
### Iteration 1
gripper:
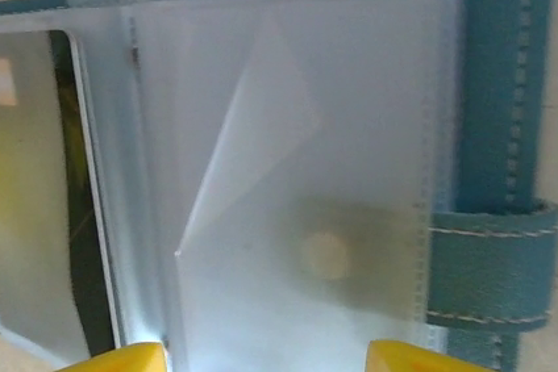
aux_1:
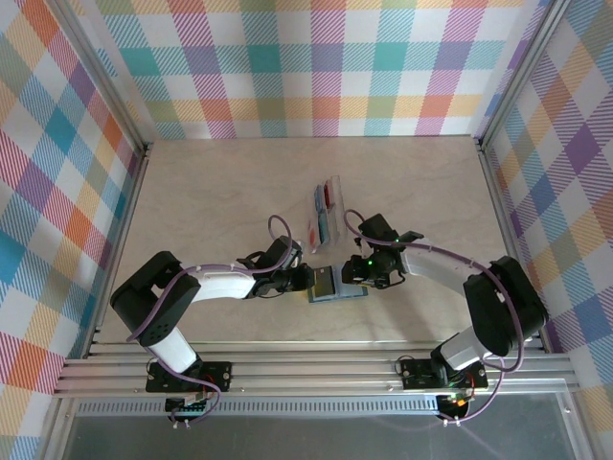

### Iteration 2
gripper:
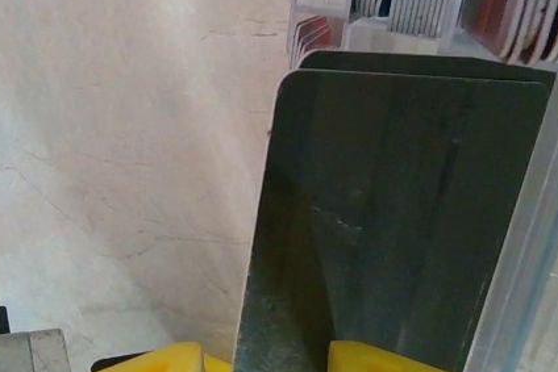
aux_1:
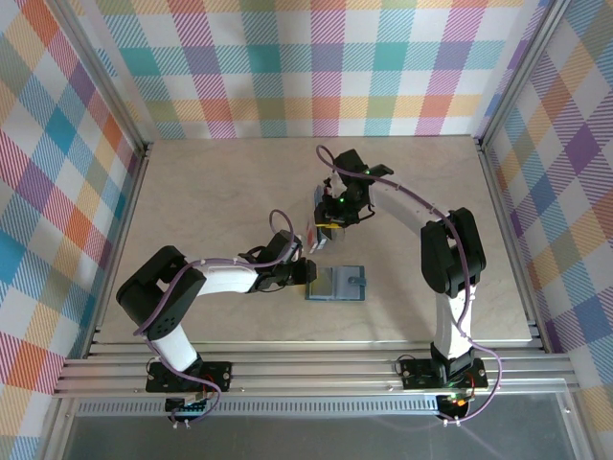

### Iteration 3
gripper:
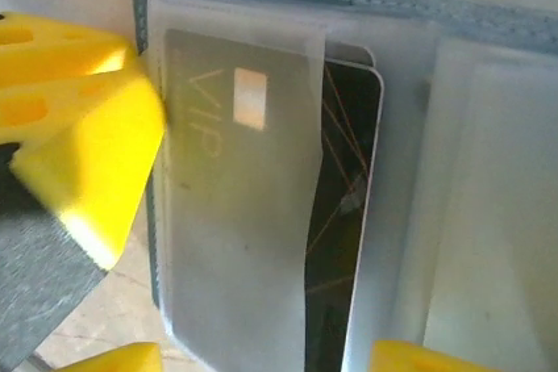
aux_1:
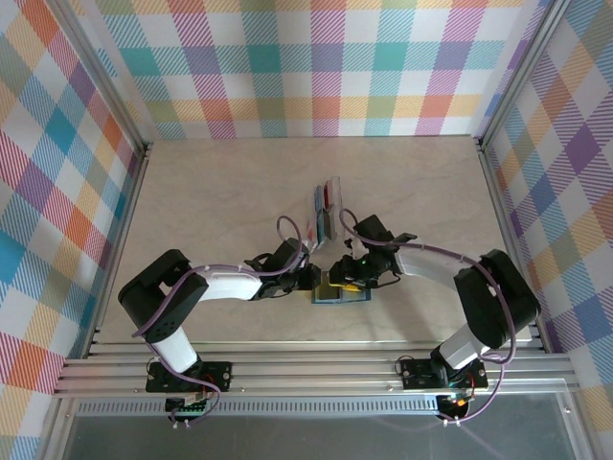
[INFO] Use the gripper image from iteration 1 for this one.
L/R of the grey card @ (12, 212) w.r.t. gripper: Left.
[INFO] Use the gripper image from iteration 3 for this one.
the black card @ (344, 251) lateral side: Right.
